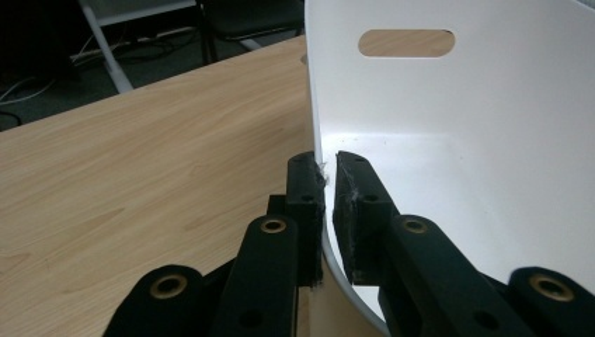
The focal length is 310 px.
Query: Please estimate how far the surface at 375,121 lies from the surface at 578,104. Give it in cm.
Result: 15.0
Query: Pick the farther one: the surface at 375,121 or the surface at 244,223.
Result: surface at 375,121
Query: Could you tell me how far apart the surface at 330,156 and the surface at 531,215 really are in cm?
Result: 16.5
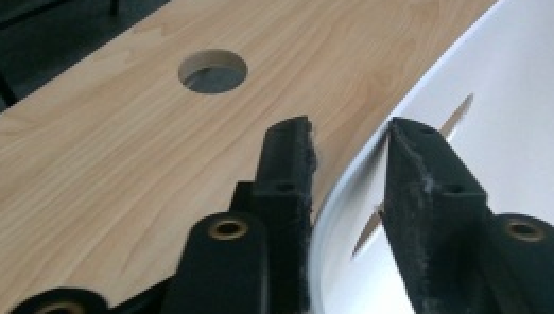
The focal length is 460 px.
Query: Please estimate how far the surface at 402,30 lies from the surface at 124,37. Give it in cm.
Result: 22.4
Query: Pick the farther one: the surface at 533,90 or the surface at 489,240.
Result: surface at 533,90
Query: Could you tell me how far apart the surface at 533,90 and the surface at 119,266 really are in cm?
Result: 22.1
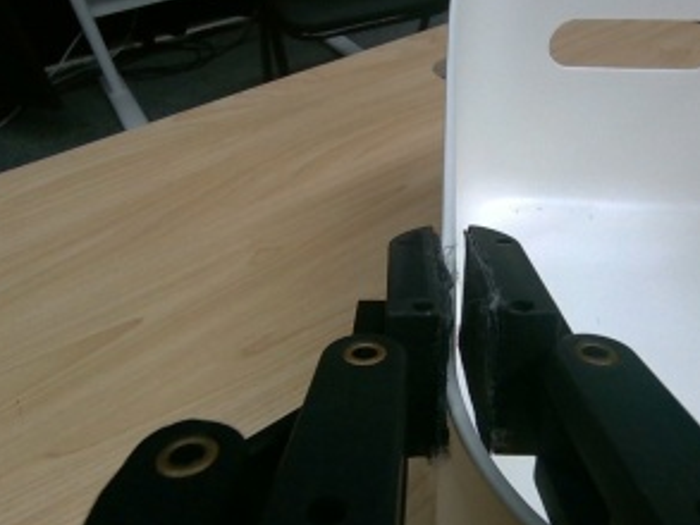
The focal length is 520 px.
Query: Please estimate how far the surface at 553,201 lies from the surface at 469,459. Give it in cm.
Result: 24.7
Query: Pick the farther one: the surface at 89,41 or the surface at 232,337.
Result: surface at 89,41
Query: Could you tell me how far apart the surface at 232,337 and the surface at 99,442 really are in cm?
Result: 7.3
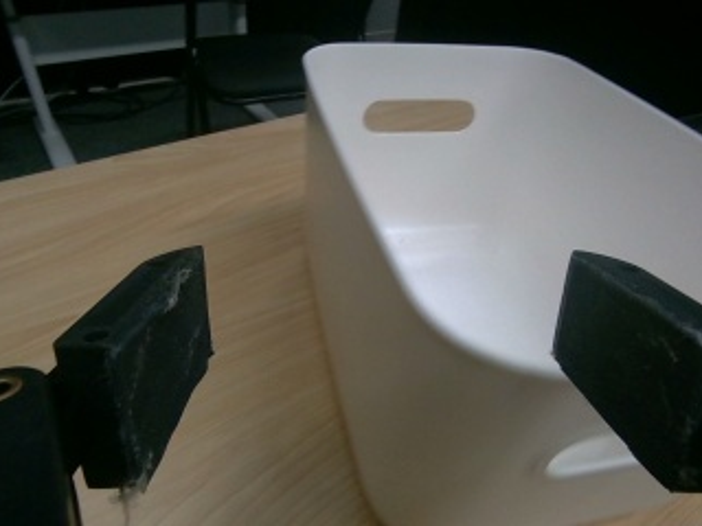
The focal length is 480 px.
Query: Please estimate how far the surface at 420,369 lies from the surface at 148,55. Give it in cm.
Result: 224.1
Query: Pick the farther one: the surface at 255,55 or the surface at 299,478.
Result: surface at 255,55
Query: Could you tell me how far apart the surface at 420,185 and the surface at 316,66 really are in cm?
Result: 12.6
